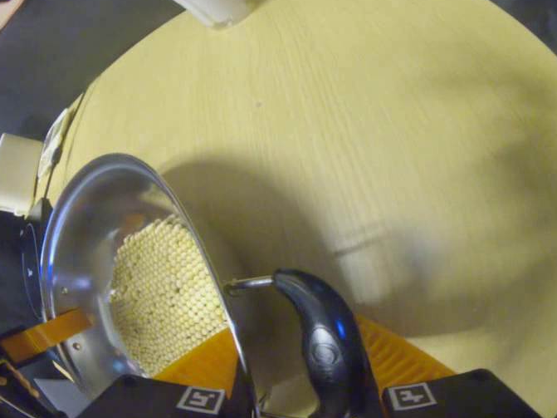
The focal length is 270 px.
1. If I drew a straight line from the surface at (191,22) to the surface at (82,236), how long would it be? Report lengths in inches. No need to be exact.
About 15 inches.
2. Is the surface at (456,34) at less than 4 inches from the camera? Reply YES or NO.
NO
3. Could you estimate how far the surface at (260,164) is from the camera? Report lengths in inches. No need to be exact.
Approximately 8 inches.
4. Measure the surface at (172,179) to the surface at (155,356), straight line. Report lengths in inches. No need to be exact.
8 inches
